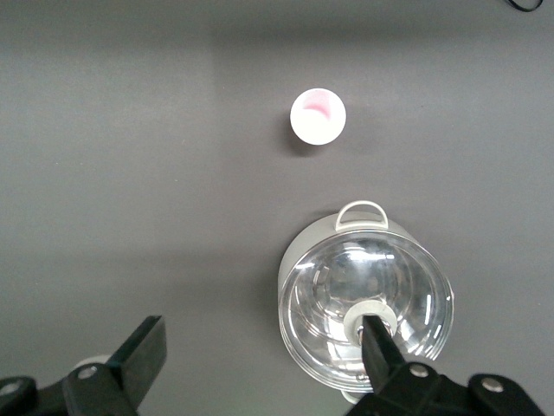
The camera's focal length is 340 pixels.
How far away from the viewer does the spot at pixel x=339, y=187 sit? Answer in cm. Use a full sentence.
The camera is separated from the spot at pixel x=339, y=187 by 56.6 centimeters.

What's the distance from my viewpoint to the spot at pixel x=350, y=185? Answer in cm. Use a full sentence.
The spot at pixel x=350, y=185 is at a depth of 56.6 centimeters.

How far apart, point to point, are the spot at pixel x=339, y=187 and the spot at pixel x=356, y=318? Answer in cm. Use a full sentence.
The actual distance between the spot at pixel x=339, y=187 and the spot at pixel x=356, y=318 is close to 22.4 centimeters.

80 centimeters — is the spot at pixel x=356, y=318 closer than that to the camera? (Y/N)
Y

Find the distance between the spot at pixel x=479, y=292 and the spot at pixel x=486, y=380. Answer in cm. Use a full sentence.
The distance of the spot at pixel x=479, y=292 from the spot at pixel x=486, y=380 is about 58.5 centimeters.

